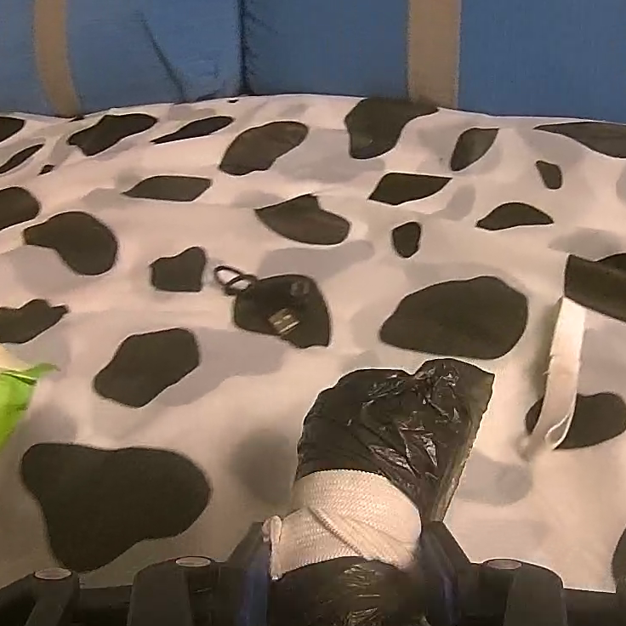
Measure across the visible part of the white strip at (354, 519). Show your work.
Real size ≈ 3.2 cm
Endpoints: (264, 527), (418, 515)
Apparent size = sqrt((418 - 264)^2 + (527 - 515)^2) = 154 px
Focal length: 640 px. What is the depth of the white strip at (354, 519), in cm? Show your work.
Distance from the camera = focal length * real size / apparent size = 640 * 3.2 / 154 = 13.3 cm
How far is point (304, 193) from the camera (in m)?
0.450
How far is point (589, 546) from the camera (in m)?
0.238
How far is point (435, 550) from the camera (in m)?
0.119
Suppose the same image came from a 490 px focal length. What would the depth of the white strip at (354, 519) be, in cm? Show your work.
Distance from the camera = focal length * real size / apparent size = 490 * 3.2 / 154 = 10.2 cm
